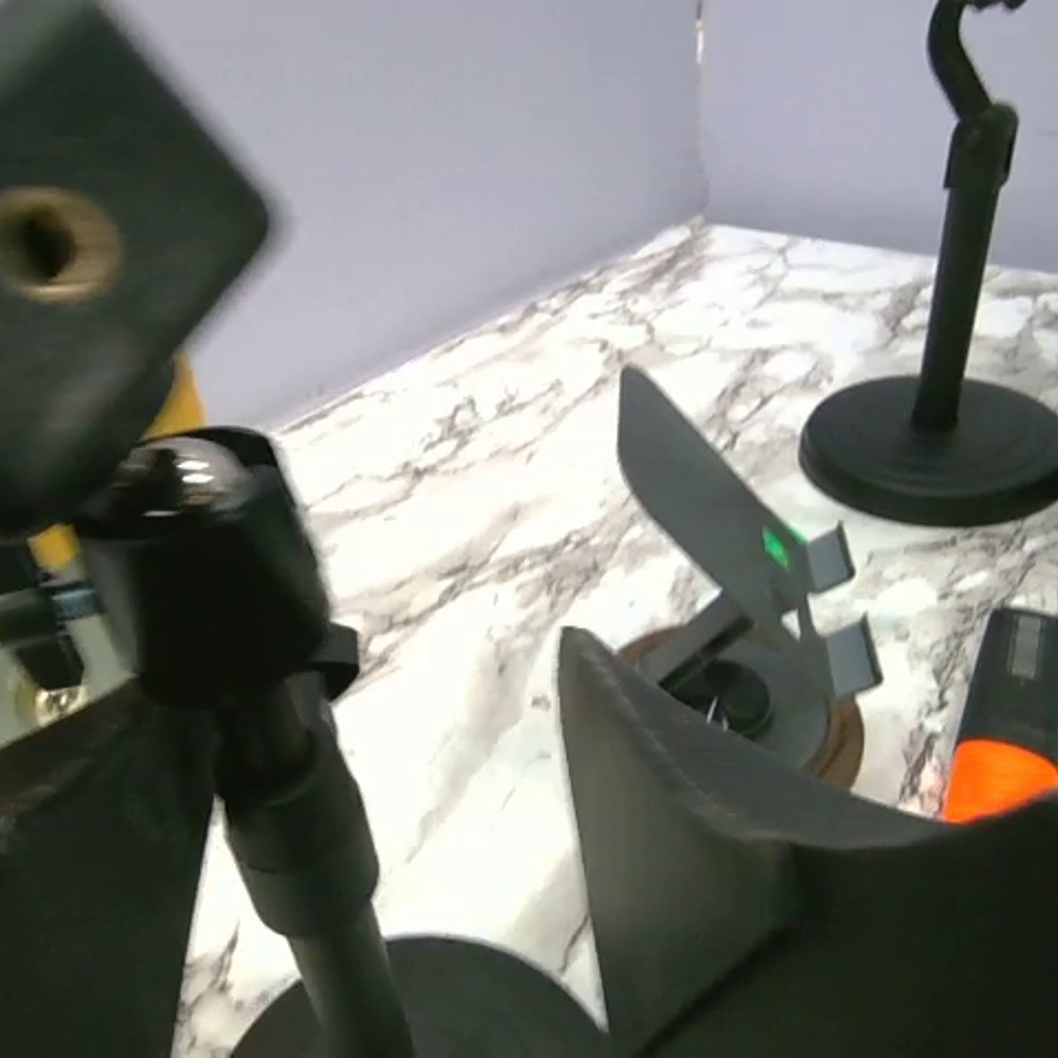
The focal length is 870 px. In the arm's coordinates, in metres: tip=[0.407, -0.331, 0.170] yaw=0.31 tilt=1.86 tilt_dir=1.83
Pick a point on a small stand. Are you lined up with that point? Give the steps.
Small stand: at (940, 446)
Going straight down, the gripper lands at: (500, 1041)
Error right in the picture ~ 0.214 m
Error up in the picture ~ 0.230 m
Picture right, in the arm's axes = (cos(yaw), sin(yaw)) = (cos(0.31), sin(0.31)) = (0.952, 0.305)
Picture up, in the arm's axes = (-sin(yaw), cos(yaw)) = (-0.305, 0.952)
Move = error right * picture right + error up * picture up = 0.214 * (0.952, 0.305) + 0.230 * (-0.305, 0.952) = (0.134, 0.284) m
New position = tip + move = (0.407, -0.331) + (0.134, 0.284) = (0.541, -0.047) m
Length of the move = sqrt(0.134**2 + 0.284**2) = 0.314 m
Lined up (within 0.02 m)? 0.314 >= 0.02, so no
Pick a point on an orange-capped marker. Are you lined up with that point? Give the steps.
Orange-capped marker: at (1008, 754)
Going straight down, the gripper lands at: (500, 1041)
Error right in the picture ~ 0.158 m
Error up in the picture ~ 0.065 m
Picture right, in the arm's axes = (cos(yaw), sin(yaw)) = (cos(0.31), sin(0.31)) = (0.952, 0.305)
Picture up, in the arm's axes = (-sin(yaw), cos(yaw)) = (-0.305, 0.952)
Move = error right * picture right + error up * picture up = 0.158 * (0.952, 0.305) + 0.065 * (-0.305, 0.952) = (0.131, 0.110) m
New position = tip + move = (0.407, -0.331) + (0.131, 0.110) = (0.538, -0.221) m
Length of the move = sqrt(0.131**2 + 0.110**2) = 0.171 m
Lined up (within 0.02 m)? 0.171 >= 0.02, so no
